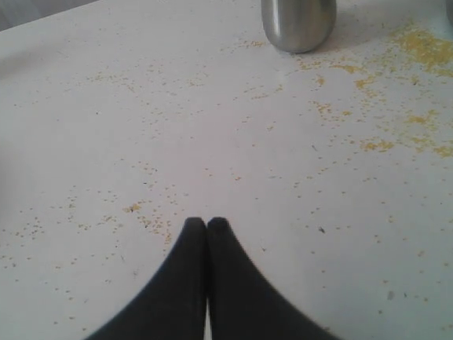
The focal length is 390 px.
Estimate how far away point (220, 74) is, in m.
0.417
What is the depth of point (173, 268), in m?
0.086
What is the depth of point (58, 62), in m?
0.539
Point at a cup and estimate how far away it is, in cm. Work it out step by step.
Location: (297, 9)
Opposite edges: (261, 12), (336, 12)
Apparent size = 336 − 261 = 75 px
True size ≈ 7.2 cm
Distance from the camera = focal length × true size ÷ apparent size = 390 × 7.2 ÷ 75 = 37.4 cm
